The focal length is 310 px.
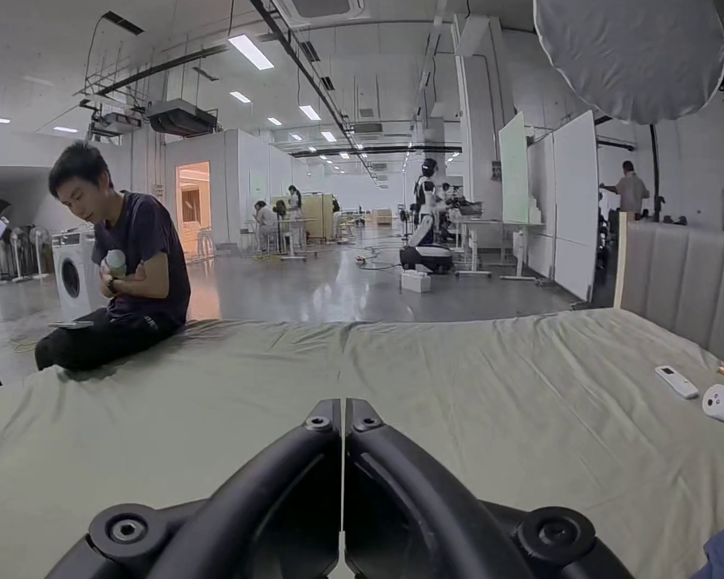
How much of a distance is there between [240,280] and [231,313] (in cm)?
140.6

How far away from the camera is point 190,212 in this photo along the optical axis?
21.771 ft

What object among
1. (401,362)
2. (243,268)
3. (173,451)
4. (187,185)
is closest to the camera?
(173,451)

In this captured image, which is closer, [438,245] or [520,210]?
[520,210]

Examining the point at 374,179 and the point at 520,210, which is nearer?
the point at 520,210

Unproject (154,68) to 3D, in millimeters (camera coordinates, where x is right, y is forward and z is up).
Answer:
(-3621, 3696, 3863)

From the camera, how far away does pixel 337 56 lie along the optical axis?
5.641 meters

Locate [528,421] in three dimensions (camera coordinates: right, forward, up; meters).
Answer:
(0.310, 0.499, -0.249)

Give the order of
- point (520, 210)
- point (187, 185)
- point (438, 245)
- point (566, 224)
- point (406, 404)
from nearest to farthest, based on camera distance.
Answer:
point (406, 404), point (566, 224), point (520, 210), point (438, 245), point (187, 185)

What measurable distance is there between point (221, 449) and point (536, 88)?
308.04 inches

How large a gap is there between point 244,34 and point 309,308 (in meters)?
3.704

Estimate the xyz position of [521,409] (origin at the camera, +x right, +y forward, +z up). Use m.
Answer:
(0.313, 0.535, -0.238)

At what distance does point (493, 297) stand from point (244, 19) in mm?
5328

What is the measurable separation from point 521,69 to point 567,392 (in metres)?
7.427

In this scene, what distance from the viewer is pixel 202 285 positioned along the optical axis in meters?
3.954

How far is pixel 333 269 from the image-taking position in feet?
15.376

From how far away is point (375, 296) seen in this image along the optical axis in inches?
129.44

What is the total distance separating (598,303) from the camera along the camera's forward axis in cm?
242.1

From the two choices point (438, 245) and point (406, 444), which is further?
point (438, 245)

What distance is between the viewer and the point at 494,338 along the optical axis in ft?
2.859

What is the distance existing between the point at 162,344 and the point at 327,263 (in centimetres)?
439.2

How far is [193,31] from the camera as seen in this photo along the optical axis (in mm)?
3540

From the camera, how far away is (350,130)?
7.160 metres
